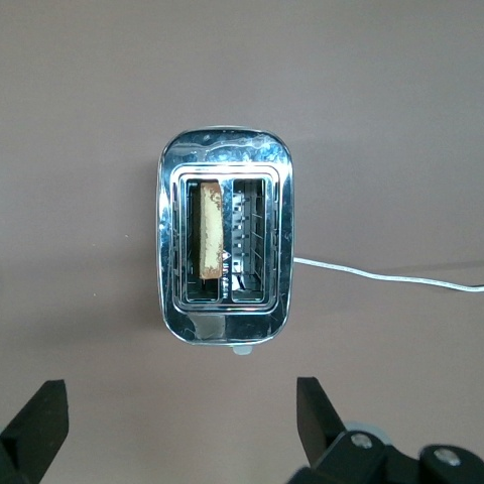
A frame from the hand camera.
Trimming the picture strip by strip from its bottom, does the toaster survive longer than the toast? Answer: Yes
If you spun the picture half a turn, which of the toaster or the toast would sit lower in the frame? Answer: The toaster
